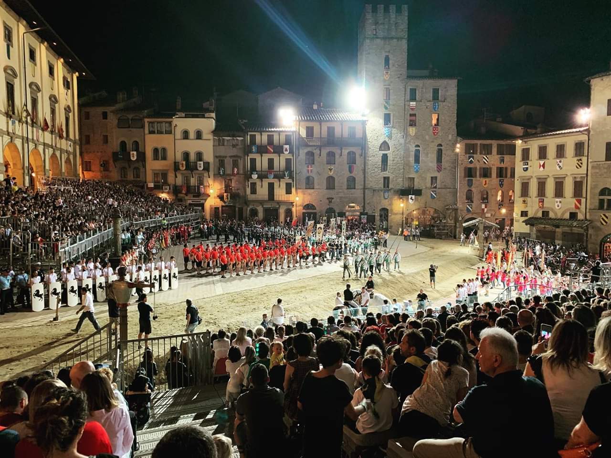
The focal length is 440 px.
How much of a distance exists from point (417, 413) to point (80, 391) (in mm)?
2905

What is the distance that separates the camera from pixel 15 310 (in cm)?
1705

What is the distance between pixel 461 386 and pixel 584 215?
41360 mm

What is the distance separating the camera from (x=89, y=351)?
39.8ft

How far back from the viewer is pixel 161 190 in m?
51.1

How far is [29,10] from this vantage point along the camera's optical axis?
1201 inches

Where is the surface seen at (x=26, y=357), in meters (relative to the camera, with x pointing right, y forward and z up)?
(-8.04, 12.73, -3.70)

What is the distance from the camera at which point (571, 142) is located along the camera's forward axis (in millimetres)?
40031

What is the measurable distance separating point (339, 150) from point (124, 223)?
30.8 metres

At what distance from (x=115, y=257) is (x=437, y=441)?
858cm

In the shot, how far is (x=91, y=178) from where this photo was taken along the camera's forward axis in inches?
2016

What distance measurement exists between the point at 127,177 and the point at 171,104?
1137 cm

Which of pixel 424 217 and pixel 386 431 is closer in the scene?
pixel 386 431

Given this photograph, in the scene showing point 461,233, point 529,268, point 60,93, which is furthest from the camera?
point 461,233

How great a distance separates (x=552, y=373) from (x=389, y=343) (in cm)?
426

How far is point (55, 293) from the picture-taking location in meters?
17.2

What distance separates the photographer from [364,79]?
53.8 metres

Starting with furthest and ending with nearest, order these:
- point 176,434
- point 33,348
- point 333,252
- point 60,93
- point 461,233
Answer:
point 461,233 > point 60,93 > point 333,252 > point 33,348 > point 176,434

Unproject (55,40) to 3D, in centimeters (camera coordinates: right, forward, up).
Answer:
(-2053, 3634, 1551)

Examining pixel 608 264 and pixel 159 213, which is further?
pixel 159 213

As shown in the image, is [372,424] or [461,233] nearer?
[372,424]

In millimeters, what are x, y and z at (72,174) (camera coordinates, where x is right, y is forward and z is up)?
(-22686, 43125, 5328)

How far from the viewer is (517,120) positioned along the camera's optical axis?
57.7 meters
